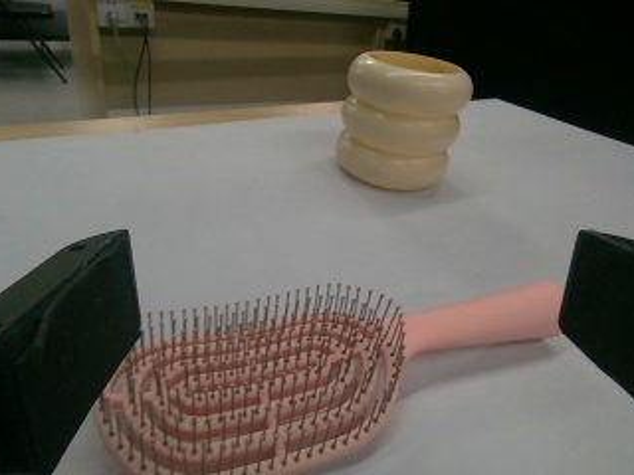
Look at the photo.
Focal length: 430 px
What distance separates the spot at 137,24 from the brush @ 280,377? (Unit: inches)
60.9
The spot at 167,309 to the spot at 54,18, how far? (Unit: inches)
135.3
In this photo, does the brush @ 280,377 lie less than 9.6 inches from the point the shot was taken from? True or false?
true
